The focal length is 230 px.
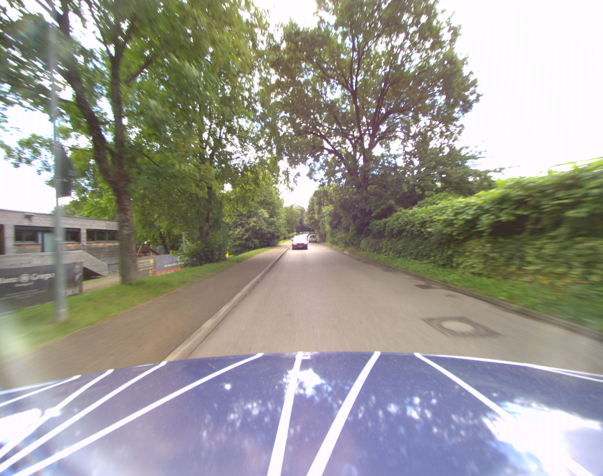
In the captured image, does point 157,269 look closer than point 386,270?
No

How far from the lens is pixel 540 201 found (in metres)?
4.60

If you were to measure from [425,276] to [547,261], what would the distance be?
3.48m

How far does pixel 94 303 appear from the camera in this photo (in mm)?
5299

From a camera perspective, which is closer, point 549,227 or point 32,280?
point 549,227

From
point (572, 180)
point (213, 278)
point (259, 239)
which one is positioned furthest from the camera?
point (259, 239)

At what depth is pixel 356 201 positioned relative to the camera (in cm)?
1652

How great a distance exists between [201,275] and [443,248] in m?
8.89

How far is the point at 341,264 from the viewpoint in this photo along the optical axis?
13033mm

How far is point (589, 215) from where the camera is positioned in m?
3.74

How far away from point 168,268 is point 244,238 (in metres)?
8.41

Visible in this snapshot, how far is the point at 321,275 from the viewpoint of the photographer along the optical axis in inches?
383

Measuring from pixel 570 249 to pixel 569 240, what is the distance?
0.17 metres

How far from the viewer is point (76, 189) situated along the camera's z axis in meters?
9.89

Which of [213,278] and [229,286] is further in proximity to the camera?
[213,278]

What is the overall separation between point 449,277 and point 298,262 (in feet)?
28.9

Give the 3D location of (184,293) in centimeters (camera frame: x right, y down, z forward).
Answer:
(-339, 161, 656)

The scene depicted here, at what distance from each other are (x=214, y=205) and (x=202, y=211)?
4.61 m

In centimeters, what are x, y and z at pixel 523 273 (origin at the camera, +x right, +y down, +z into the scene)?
(479, 77, 492)

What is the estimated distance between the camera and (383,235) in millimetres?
14283

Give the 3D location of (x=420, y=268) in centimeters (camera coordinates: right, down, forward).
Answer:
(452, 115, 862)

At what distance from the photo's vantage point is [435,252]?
320 inches

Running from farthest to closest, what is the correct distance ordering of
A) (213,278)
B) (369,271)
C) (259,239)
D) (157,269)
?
(259,239)
(157,269)
(369,271)
(213,278)
